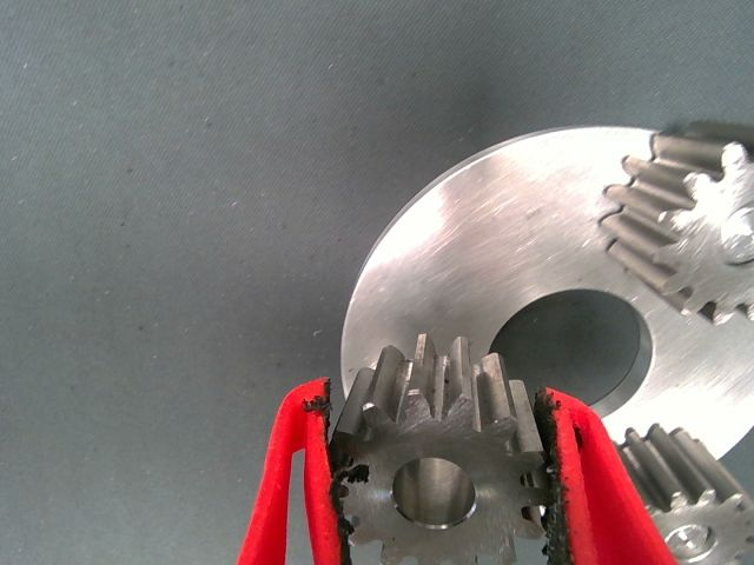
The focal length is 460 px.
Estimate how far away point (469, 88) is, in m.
0.117
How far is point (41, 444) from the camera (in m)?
0.163
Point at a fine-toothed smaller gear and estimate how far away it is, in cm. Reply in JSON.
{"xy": [681, 228], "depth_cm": 10.0}
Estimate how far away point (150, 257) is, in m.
0.135
